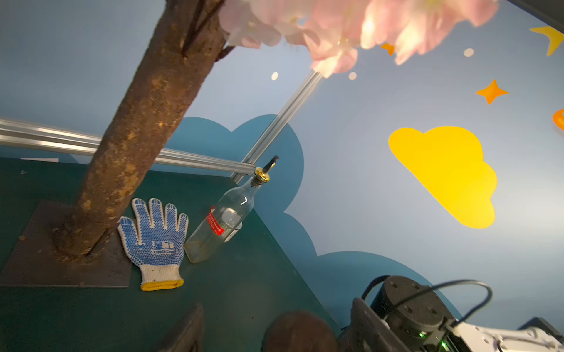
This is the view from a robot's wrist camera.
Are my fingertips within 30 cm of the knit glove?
no
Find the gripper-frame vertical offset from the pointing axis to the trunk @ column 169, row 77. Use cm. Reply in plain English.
Offset is 9.4 cm up.
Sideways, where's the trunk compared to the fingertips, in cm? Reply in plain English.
My estimate is 10.3 cm to the left.
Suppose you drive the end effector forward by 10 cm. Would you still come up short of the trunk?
yes
